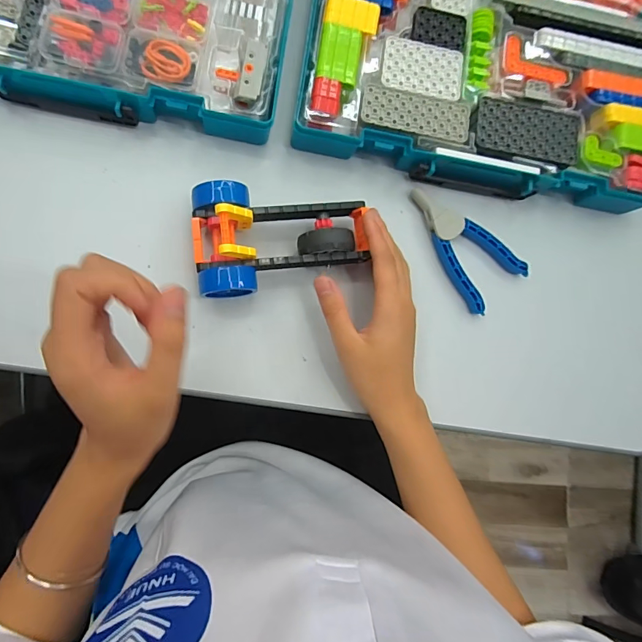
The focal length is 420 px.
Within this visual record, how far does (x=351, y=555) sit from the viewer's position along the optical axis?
0.274 meters

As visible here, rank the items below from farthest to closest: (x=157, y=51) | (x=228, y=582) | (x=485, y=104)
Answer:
(x=485, y=104) → (x=157, y=51) → (x=228, y=582)

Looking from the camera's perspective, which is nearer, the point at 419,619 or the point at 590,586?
the point at 419,619

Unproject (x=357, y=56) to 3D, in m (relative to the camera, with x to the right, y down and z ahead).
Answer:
(0.031, -0.242, 0.373)

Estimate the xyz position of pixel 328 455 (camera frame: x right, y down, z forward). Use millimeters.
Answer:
(5, 163, 525)

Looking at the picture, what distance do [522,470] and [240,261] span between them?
42.04 inches

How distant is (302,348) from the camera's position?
38.6 cm

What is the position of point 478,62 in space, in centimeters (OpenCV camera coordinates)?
(14.5, -24.4, 40.0)

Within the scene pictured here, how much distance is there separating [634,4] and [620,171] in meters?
0.181

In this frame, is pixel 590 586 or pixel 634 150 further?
pixel 590 586

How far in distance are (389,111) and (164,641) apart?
404 millimetres

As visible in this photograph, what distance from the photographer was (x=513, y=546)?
3.711 ft

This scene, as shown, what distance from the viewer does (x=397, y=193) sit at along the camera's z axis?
0.418 metres

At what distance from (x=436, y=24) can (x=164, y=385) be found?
40.8cm

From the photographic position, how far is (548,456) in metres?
1.159

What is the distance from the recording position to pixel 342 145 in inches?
14.86

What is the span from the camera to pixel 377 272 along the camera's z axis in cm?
34.2

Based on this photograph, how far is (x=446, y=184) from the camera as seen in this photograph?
1.364 feet

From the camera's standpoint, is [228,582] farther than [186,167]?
No

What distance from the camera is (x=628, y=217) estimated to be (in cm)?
45.9

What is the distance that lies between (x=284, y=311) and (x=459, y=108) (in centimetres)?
24.7

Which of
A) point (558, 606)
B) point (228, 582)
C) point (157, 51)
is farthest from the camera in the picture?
point (558, 606)

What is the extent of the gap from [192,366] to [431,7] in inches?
15.93
